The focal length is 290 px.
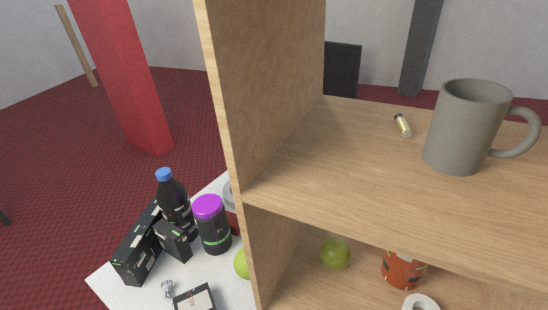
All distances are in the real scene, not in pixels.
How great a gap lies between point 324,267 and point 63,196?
1.83 m

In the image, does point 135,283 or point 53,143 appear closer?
point 135,283

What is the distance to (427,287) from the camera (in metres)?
0.54

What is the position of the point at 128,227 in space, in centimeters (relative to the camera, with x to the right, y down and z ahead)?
(-76.8, 38.5, 154.5)

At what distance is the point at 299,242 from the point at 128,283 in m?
0.36

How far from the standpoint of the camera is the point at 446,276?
1.811 ft

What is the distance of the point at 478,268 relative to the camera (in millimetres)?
255

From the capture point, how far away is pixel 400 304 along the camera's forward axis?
51.7 cm

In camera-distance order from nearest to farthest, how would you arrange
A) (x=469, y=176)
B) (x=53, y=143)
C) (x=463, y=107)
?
(x=463, y=107), (x=469, y=176), (x=53, y=143)

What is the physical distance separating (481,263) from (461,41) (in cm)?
264.9

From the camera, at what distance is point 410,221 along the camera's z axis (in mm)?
300

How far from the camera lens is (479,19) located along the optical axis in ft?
7.24

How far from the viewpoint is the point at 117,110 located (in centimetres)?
205.2

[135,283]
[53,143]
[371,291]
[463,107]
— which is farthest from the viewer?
[53,143]

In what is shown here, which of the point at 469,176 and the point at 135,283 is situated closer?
the point at 469,176

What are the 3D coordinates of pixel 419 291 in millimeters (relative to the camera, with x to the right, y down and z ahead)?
(265, 250, 533)

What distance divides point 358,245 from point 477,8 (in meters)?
2.42

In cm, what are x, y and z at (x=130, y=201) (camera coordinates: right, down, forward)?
(-84.2, 27.1, 170.9)

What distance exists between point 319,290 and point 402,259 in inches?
6.42

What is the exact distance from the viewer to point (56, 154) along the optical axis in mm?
2167

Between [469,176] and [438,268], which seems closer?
[469,176]

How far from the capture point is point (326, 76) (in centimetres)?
237.5

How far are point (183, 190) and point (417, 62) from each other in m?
2.36
